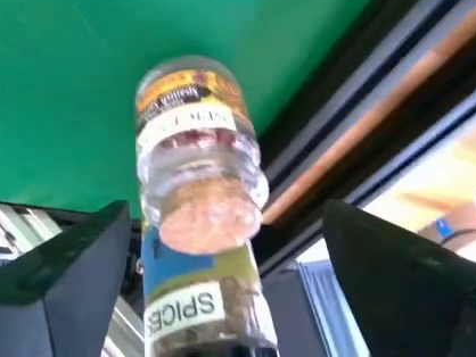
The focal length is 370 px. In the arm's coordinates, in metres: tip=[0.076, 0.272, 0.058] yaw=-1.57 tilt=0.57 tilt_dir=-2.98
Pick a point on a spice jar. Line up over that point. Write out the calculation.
Spice jar: pixel (203, 180)
Where the gripper would land: (233, 213)
Offset right in the picture ≈ -0.009 m
Offset up in the picture ≈ 0.011 m
Picture right, in the arm's axes = (cos(yaw), sin(yaw)) = (cos(-1.57), sin(-1.57)) = (0.001, -1.000)
Picture up, in the arm's axes = (-sin(yaw), cos(yaw)) = (1.000, 0.001)
Move = offset right * picture right + offset up * picture up = -0.009 * (0.001, -1.000) + 0.011 * (1.000, 0.001) = (0.011, 0.009) m
Goal = tip + move = (0.076, 0.272) + (0.011, 0.009) = (0.087, 0.281) m
Length of the move = sqrt(0.011^2 + 0.009^2) = 0.014 m
Lined up already (within 0.02 m)? 0.014 < 0.02, so yes
